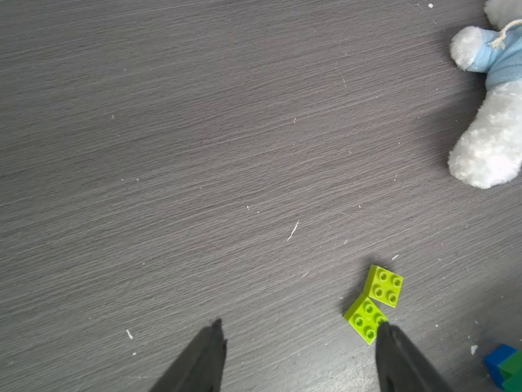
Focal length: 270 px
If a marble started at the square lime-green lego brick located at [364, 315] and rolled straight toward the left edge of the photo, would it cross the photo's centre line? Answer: Yes.
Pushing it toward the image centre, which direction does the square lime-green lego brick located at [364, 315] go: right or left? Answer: Left.
